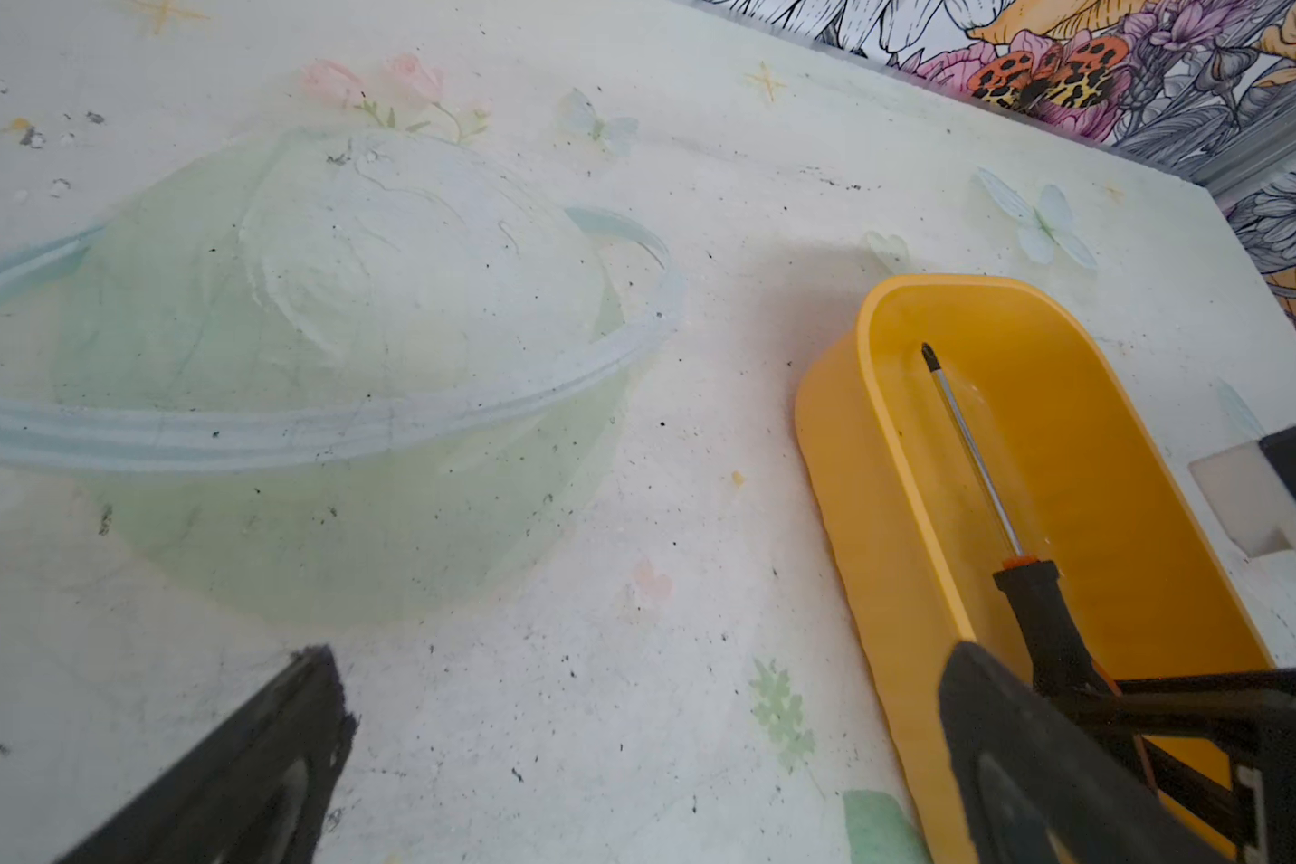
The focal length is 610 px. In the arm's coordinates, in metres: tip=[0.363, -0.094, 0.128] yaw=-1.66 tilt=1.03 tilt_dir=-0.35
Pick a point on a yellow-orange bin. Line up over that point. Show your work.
Yellow-orange bin: pixel (1098, 508)
Spot straight below the gripper: (506, 694)
Error right in the picture: about 0.278 m
Error up in the picture: about 0.075 m
Picture right, in the arm's axes = (cos(yaw), sin(yaw)) = (cos(-1.66), sin(-1.66)) = (-0.089, -0.996)
Picture up, in the arm's axes = (-sin(yaw), cos(yaw)) = (0.996, -0.089)
Move = error right * picture right + error up * picture up = 0.278 * (-0.089, -0.996) + 0.075 * (0.996, -0.089) = (0.050, -0.284) m
Goal = tip + move = (0.363, -0.094) + (0.050, -0.284) = (0.413, -0.378) m
Length of the move = sqrt(0.050^2 + (-0.284)^2) = 0.288 m
Lined up before the move (within 0.02 m)? 0.288 >= 0.02, so no
